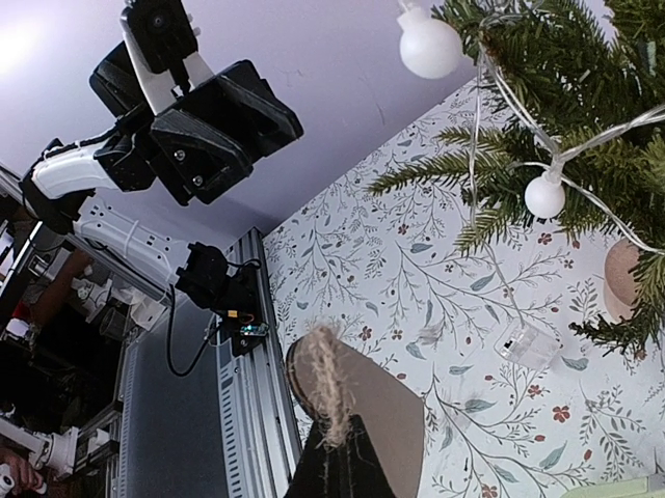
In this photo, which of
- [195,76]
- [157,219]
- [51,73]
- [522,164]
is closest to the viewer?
[522,164]

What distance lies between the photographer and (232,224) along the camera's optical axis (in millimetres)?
775

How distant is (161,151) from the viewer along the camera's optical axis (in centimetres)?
20.9

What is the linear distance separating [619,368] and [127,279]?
910mm

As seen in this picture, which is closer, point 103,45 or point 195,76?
point 195,76

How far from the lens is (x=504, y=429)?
0.902ft

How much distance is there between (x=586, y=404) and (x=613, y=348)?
0.191 ft

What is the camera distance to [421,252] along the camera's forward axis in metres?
0.465

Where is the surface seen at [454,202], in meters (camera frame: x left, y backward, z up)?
(-0.169, -0.477, 0.063)

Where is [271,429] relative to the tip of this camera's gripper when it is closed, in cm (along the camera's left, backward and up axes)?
(8.6, -33.9, -19.4)

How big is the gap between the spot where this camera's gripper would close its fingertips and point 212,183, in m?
0.160

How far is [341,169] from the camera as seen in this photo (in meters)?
0.760

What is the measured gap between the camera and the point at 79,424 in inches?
45.66

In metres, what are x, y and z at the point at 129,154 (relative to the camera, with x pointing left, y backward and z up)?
(0.194, -0.290, 0.089)

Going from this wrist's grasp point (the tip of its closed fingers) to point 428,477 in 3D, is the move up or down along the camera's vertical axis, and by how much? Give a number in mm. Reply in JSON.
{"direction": "down", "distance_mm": 173}

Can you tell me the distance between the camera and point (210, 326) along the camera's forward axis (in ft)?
2.168

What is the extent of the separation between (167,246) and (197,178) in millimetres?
349

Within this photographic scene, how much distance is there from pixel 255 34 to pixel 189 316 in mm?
597

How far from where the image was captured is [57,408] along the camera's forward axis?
2.197m

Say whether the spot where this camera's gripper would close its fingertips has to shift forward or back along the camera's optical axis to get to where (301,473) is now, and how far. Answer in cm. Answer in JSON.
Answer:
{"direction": "back", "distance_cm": 2.9}

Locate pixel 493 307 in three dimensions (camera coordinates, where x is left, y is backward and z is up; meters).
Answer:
(-0.173, -0.356, -0.066)

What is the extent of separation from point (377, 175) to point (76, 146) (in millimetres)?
484

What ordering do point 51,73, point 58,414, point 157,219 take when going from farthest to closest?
point 58,414
point 157,219
point 51,73

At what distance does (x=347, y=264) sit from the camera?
21.16 inches

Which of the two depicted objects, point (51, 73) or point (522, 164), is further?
point (51, 73)

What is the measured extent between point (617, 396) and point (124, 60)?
0.503 m

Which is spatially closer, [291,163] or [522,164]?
[522,164]
